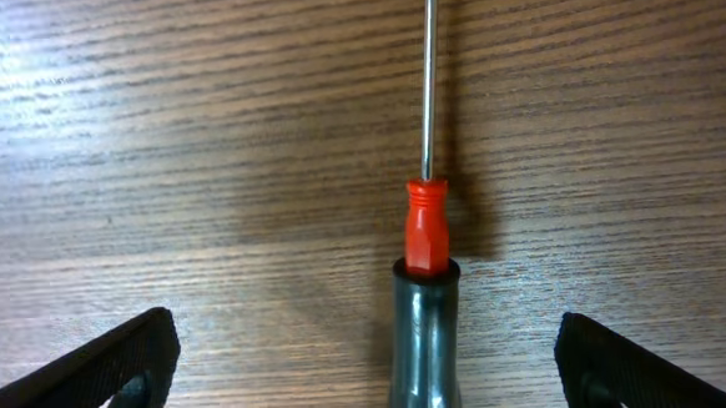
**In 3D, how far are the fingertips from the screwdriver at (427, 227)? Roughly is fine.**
1 inch

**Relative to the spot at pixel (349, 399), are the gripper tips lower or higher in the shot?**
higher

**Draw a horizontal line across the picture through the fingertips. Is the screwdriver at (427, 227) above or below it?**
above

